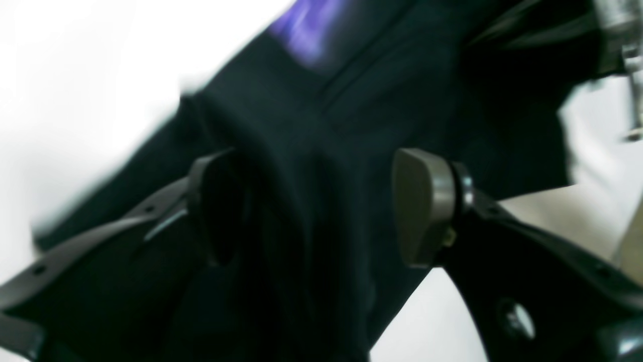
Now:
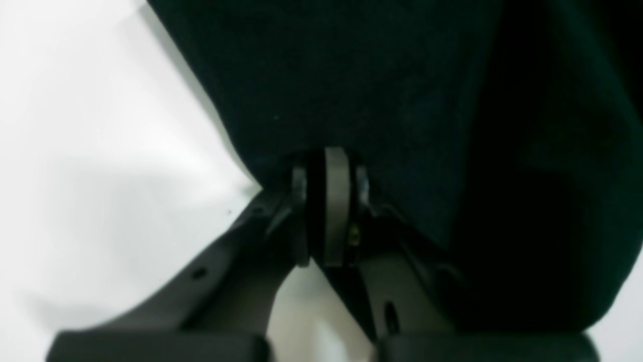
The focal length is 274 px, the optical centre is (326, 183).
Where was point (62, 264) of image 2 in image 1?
out of view
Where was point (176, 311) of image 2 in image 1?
on the gripper
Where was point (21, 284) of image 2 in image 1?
out of view
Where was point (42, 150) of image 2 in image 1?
out of view
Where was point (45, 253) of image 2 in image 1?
out of view
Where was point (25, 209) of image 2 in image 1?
out of view
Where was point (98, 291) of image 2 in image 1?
out of view
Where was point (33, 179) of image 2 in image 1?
out of view
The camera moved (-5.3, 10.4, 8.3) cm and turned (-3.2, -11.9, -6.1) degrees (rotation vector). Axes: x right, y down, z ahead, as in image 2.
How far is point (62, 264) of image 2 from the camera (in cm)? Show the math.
Same point in image 1: out of view, so can't triangulate
Depth by eye ≈ 11.6 cm
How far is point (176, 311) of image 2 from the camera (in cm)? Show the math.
Same point in image 1: it moves with the camera, so can't triangulate
Depth by eye ≈ 5.0 cm
